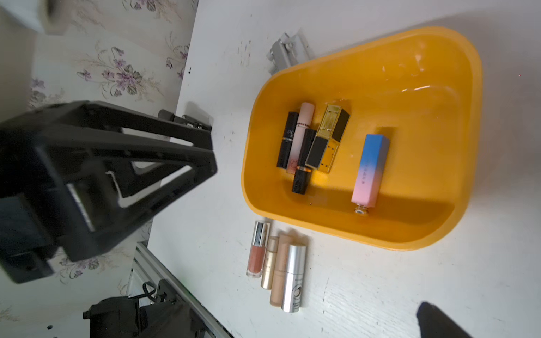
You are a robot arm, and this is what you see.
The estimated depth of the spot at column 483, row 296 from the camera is 16 centimeters.
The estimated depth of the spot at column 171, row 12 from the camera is 73 centimeters.
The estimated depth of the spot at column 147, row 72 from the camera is 71 centimeters.
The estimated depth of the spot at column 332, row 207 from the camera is 28 centimeters.
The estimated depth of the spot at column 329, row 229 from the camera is 21 centimeters.
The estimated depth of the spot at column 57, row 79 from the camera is 60 centimeters.
